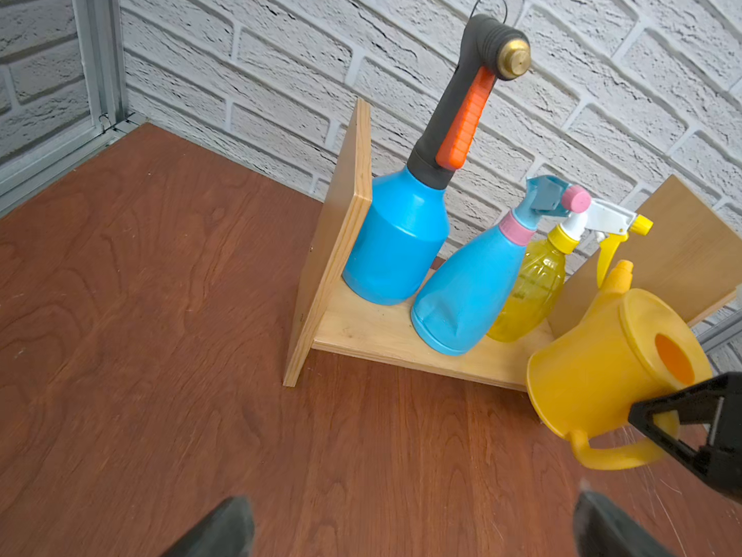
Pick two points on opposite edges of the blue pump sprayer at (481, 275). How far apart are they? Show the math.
True size ≈ 19.1 cm
Endpoints: (427, 343), (560, 178)
Size in pixels = √((560 - 427)² + (343 - 178)²) = 212 px
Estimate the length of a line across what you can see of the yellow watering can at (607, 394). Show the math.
True size ≈ 14.2 cm
Endpoints: (566, 439), (679, 317)
Size in pixels = √((679 - 566)² + (439 - 317)²) = 166 px
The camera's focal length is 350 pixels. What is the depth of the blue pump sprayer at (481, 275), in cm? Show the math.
Distance = focal length × true size / size in pixels = 350 × 19.1 / 212 = 31.5 cm
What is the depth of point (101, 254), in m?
0.354
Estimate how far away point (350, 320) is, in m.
0.345
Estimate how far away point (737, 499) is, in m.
0.179
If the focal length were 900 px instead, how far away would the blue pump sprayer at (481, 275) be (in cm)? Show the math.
Distance = focal length × true size / size in pixels = 900 × 19.1 / 212 = 81.1 cm
